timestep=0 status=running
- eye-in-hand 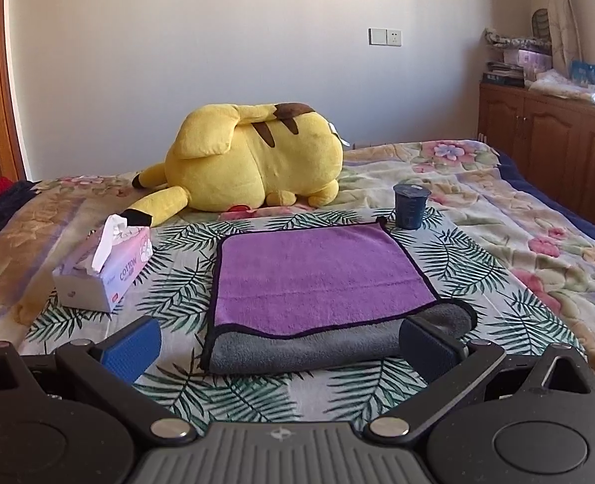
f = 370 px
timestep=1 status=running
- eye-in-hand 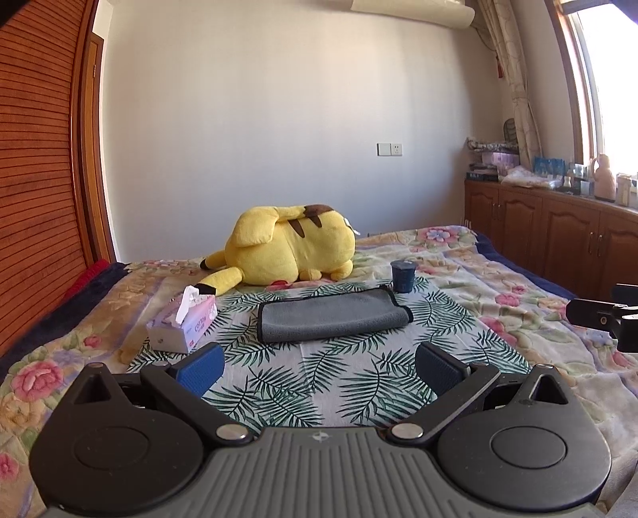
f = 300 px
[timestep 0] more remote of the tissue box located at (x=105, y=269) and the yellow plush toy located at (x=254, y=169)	The yellow plush toy.
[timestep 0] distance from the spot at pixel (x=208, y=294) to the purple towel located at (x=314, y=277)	14.1cm.
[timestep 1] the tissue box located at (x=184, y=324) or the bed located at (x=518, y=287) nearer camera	The tissue box.
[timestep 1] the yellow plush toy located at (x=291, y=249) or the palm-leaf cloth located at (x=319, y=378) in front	The palm-leaf cloth.
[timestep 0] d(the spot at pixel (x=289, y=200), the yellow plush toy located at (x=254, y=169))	9.9cm.
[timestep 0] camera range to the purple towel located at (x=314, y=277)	49.2cm.
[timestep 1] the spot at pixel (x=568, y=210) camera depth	100.1cm.
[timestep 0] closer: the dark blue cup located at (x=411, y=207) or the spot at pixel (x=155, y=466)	The spot at pixel (x=155, y=466).
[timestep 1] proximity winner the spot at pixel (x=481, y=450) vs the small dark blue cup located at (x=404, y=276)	The spot at pixel (x=481, y=450).
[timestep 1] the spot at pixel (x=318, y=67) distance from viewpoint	149.8cm.
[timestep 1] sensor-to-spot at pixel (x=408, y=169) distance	178.5cm.
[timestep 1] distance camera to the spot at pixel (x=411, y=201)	186.0cm.
